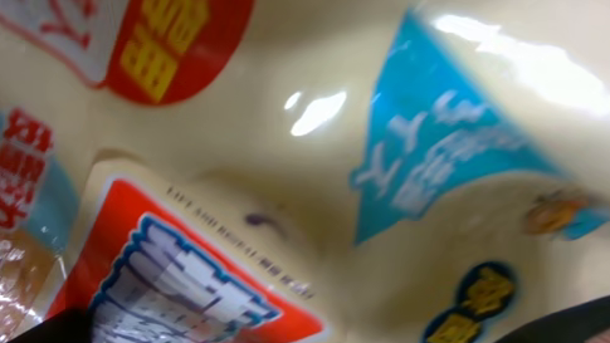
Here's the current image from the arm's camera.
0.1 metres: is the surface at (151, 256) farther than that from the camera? No
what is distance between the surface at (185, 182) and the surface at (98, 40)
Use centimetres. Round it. About 3 centimetres apart.
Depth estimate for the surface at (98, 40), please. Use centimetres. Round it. Maybe 7 centimetres.
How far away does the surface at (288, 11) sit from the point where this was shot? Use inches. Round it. It's roughly 3 inches from the lens.
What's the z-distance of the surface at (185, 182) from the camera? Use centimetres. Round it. It's roughly 7 centimetres from the lens.
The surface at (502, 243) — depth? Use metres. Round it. Roughly 0.08 metres from the viewpoint.
